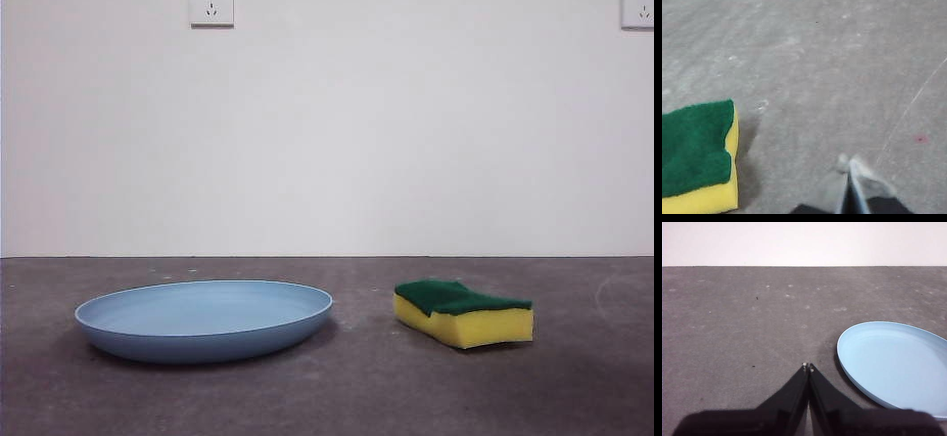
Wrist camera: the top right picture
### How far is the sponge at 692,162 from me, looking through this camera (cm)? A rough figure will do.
about 29 cm

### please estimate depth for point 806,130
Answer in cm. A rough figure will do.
about 34 cm

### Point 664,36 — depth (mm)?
about 592 mm

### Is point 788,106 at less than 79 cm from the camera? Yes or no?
yes

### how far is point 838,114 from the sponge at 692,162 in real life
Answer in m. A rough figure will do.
about 0.13 m

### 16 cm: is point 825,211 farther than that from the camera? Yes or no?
no

